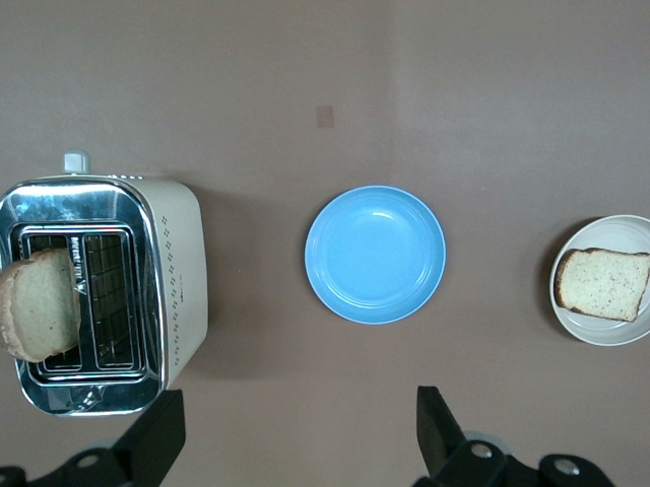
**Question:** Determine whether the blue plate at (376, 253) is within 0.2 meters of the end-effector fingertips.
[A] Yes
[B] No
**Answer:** [B] No

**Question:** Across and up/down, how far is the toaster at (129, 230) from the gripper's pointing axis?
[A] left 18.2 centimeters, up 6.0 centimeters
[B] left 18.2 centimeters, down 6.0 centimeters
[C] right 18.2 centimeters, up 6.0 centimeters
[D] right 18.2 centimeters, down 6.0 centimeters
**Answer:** [A] left 18.2 centimeters, up 6.0 centimeters

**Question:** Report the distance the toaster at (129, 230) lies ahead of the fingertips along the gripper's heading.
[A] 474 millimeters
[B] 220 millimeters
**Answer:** [B] 220 millimeters

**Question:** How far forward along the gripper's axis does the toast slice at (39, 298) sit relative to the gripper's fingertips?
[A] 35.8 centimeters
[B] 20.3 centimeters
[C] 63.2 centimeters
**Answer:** [B] 20.3 centimeters

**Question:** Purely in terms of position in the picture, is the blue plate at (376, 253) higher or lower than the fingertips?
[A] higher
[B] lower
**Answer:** [A] higher

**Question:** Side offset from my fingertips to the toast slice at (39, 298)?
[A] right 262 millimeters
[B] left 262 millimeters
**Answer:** [B] left 262 millimeters

